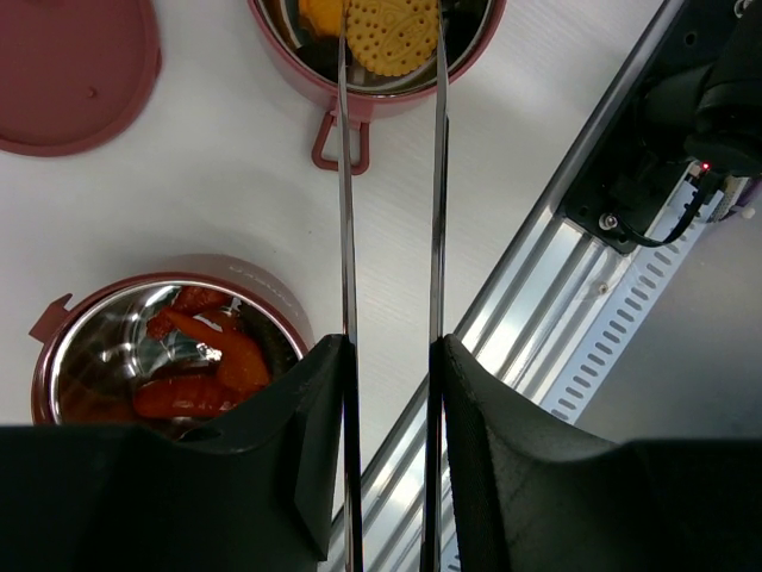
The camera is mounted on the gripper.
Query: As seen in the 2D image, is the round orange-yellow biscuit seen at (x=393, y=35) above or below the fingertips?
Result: Above.
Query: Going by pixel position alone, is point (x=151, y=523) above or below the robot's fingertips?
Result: Below.
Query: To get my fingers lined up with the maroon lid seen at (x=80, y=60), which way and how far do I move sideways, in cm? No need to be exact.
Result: Left by 19 centimetres.
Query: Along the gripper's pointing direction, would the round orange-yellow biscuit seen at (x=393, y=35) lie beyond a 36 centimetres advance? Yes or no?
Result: No.
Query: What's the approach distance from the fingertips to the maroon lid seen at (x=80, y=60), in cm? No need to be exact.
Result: Approximately 20 centimetres.
